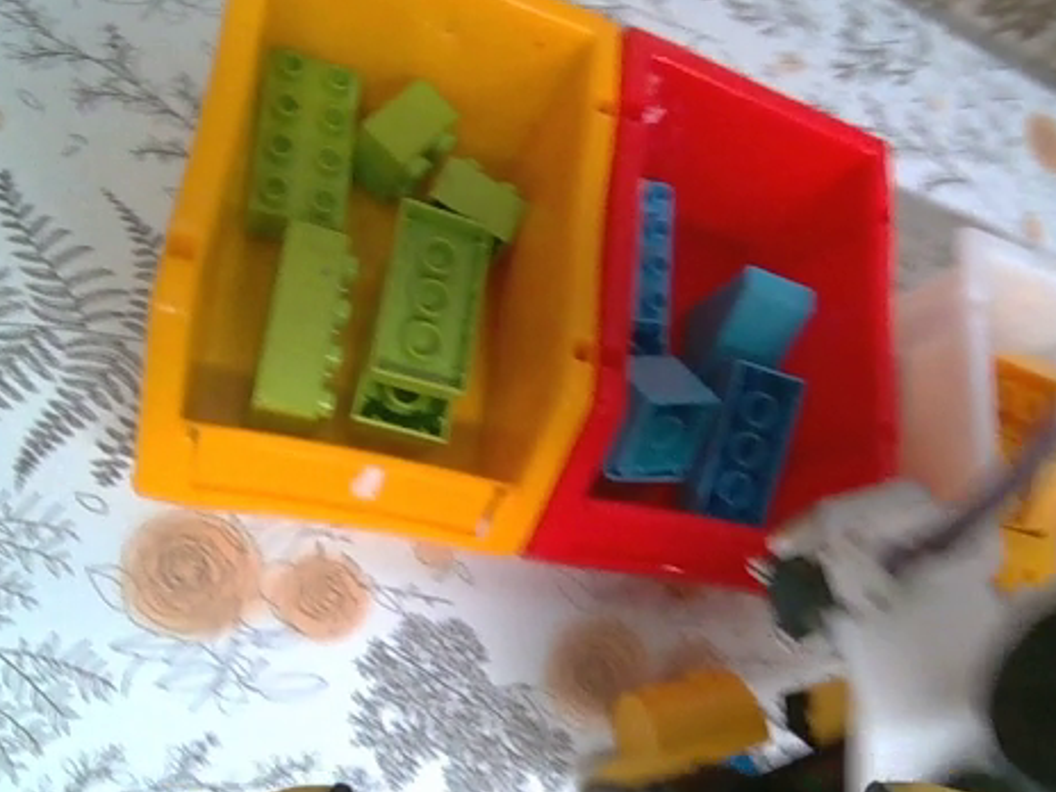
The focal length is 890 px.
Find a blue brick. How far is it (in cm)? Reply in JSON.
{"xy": [672, 408], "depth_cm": 31.6}
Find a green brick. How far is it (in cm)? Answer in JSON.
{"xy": [426, 328], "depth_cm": 29.5}
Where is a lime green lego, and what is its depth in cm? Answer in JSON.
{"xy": [303, 149], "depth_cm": 30.0}
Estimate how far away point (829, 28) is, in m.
0.464
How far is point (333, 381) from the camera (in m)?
0.305
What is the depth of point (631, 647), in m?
0.345
